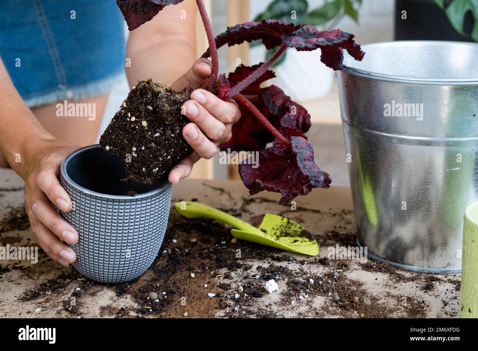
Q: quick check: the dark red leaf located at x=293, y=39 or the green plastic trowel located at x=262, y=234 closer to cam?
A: dark red leaf
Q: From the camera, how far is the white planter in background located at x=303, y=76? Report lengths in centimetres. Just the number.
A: 148.2
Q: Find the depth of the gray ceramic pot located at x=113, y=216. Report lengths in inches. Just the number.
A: 29.6
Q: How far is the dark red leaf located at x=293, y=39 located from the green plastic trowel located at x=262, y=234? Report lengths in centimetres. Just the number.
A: 25.4
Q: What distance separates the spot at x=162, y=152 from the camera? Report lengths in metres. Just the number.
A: 0.754
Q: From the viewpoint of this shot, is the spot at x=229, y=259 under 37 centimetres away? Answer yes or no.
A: no
